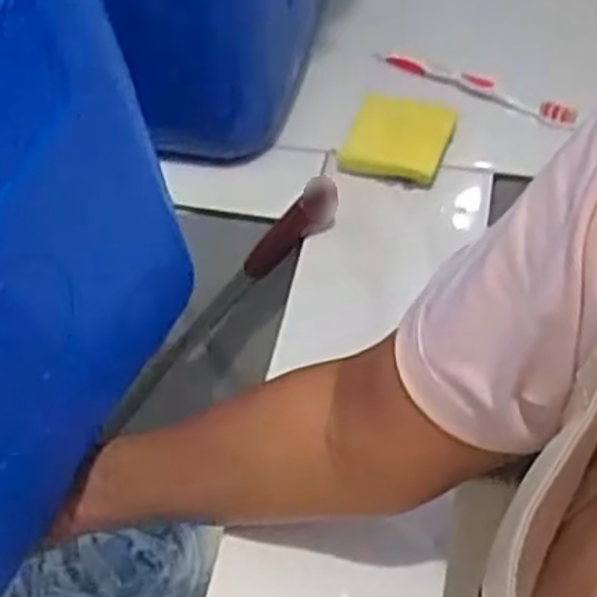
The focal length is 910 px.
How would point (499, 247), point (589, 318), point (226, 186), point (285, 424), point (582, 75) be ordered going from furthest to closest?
1. point (582, 75)
2. point (226, 186)
3. point (285, 424)
4. point (499, 247)
5. point (589, 318)

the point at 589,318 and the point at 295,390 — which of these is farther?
the point at 295,390

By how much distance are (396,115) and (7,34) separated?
0.439 meters

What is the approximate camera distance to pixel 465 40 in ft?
2.851

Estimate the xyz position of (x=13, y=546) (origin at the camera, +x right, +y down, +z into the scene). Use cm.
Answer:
(-16.1, 14.0, 52.3)

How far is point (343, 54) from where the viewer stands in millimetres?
801

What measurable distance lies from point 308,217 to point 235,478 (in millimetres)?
240

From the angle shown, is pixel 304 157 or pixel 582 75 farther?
pixel 582 75

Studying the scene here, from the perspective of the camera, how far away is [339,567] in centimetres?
50.7

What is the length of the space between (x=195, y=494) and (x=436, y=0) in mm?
576

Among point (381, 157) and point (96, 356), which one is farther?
point (381, 157)

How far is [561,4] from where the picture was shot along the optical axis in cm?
88.5

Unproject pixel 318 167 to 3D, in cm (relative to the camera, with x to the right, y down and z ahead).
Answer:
(1.6, -10.4, 72.2)

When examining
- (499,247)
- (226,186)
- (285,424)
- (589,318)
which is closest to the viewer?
(589,318)

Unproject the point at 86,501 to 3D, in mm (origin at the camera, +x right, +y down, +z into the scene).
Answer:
(-128, 123, 558)

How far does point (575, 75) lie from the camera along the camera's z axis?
908mm

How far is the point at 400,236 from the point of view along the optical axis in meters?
0.679

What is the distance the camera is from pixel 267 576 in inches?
20.00

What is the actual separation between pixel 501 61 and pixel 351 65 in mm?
183

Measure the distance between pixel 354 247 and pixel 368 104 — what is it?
132mm

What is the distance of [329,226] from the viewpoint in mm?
678

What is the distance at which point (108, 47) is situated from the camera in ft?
1.321

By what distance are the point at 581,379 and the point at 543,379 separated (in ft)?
0.068
